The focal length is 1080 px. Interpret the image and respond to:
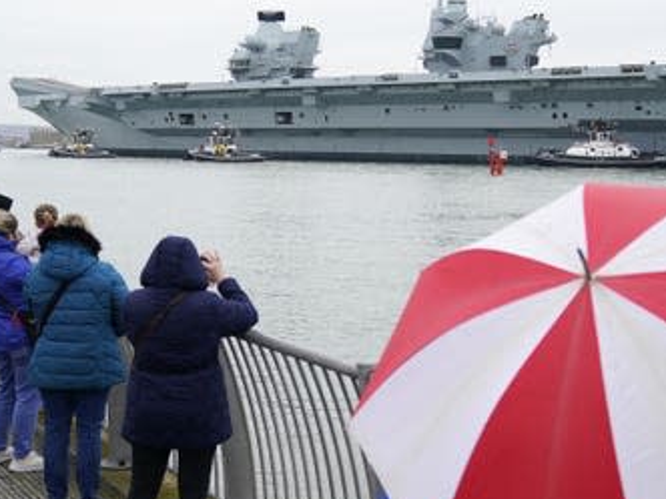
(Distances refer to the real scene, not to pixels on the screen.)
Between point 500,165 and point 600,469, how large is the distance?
2619 inches

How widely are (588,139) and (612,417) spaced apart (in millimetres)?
71096

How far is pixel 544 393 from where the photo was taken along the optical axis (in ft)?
6.18

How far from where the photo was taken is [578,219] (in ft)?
7.05

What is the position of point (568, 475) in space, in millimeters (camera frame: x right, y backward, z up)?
(407, -1856, -391)

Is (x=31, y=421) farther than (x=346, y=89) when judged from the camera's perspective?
No

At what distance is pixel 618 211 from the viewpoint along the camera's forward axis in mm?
2135

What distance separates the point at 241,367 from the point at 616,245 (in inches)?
142

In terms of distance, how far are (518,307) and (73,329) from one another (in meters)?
3.55

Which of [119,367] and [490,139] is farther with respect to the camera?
[490,139]

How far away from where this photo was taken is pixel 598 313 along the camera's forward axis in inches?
74.4

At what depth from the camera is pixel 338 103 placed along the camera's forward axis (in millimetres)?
79893

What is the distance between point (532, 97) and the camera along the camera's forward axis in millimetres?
70506

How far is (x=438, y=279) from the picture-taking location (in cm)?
231

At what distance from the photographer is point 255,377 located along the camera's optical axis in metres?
5.31

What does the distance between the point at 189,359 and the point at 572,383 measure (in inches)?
105

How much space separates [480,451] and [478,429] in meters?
0.04

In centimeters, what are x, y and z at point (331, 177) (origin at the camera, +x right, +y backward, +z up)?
(-5, -6498, 432)

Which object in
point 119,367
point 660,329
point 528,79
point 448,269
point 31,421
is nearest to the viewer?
point 660,329

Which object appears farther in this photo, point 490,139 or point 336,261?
point 490,139

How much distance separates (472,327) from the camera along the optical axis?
206cm

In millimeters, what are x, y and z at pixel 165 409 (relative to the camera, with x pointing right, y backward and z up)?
(-669, -4343, -642)

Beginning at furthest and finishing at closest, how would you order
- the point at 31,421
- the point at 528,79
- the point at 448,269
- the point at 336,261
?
the point at 528,79, the point at 336,261, the point at 31,421, the point at 448,269
